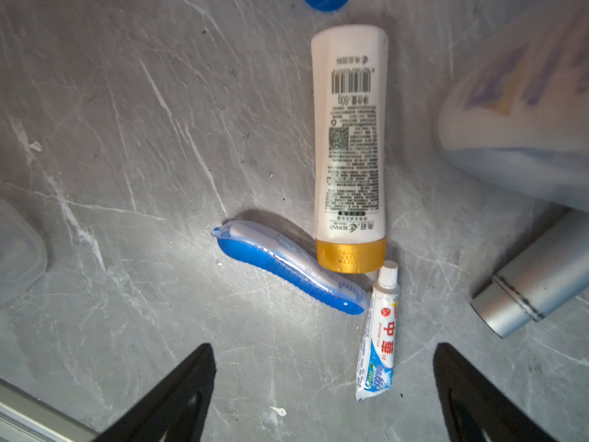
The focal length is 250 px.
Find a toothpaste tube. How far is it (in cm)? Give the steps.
Position in the image: (374, 370)
Edges: (363, 330), (395, 333)
Size in the image = √((395 - 363)² + (333 - 330)²) = 32 px
Actual size ≈ 2.1 cm
Depth = focal length · actual size / size in the image = 250 · 2.1 / 32 = 16.4 cm
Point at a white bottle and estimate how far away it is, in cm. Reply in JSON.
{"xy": [349, 49], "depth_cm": 11.6}
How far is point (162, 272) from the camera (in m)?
0.179
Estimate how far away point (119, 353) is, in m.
0.198
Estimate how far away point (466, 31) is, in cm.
13.4
